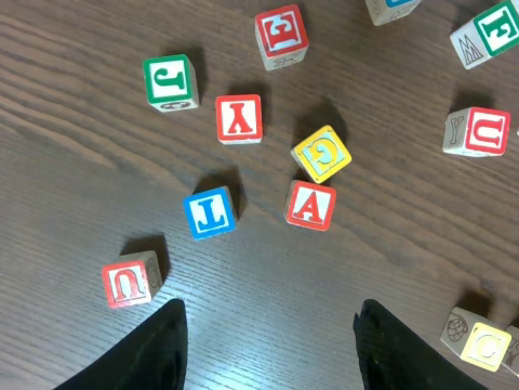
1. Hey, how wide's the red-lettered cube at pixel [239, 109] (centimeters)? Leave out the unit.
3.0
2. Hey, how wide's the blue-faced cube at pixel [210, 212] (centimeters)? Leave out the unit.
3.2
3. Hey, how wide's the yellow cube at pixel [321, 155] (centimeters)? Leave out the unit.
3.2
